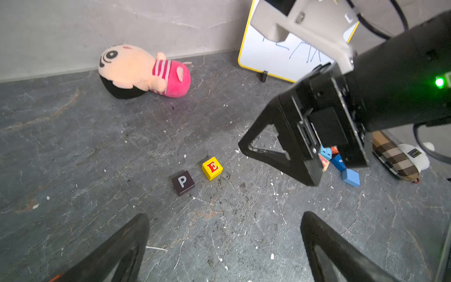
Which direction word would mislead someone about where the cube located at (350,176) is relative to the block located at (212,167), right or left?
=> Left
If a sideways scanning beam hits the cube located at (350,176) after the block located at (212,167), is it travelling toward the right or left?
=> Right
